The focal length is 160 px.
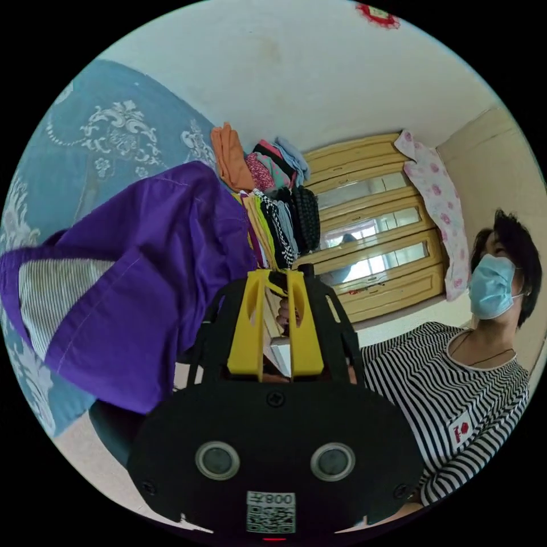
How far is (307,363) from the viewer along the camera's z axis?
64 mm

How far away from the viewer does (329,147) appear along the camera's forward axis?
1.298m

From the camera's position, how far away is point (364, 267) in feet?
5.041

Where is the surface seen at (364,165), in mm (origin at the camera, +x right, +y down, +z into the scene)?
(918, -1157, 1240)

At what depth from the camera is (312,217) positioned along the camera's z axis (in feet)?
2.998

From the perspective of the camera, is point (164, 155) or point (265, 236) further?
point (265, 236)

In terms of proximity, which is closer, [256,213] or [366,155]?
[256,213]

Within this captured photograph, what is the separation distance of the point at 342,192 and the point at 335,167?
0.872 ft

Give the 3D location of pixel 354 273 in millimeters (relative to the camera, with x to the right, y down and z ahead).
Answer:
(849, -50, 1575)

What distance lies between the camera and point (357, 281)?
1562 mm

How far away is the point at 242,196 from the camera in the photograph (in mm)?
663

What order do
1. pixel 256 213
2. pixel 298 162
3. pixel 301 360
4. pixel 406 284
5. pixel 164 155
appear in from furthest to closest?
pixel 406 284 > pixel 298 162 > pixel 256 213 > pixel 164 155 > pixel 301 360

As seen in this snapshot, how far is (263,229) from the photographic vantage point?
658 mm

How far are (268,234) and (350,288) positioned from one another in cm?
128.0

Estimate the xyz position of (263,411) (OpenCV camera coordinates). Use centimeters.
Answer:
(-0.4, 4.5, 4.3)

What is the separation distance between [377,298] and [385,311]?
0.193m

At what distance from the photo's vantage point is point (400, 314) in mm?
1426

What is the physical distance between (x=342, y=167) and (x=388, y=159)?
0.560 metres

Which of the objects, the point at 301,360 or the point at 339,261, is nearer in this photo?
the point at 301,360

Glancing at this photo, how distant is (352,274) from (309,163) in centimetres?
126.0

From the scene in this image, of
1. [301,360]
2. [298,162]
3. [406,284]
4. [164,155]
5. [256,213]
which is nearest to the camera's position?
[301,360]

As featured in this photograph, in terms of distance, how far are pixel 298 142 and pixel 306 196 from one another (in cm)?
86.6

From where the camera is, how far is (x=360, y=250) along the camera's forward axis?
58.71 inches
